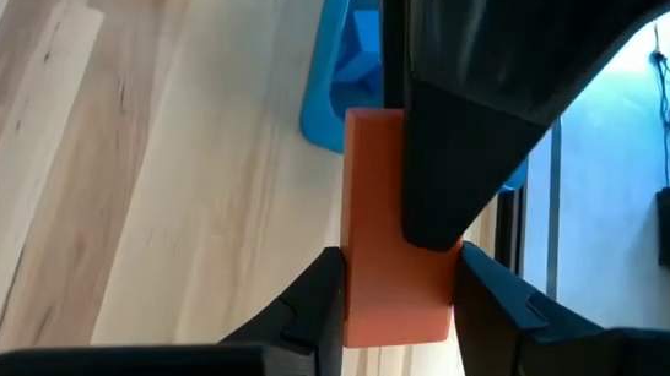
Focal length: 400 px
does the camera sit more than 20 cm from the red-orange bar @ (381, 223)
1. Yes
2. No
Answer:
2
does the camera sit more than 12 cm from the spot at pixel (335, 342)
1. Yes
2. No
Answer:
2
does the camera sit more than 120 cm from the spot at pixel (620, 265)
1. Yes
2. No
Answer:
1
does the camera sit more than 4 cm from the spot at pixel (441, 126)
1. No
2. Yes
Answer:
2
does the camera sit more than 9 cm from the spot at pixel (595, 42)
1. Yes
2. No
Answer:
2
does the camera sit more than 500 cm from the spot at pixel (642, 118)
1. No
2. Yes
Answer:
1
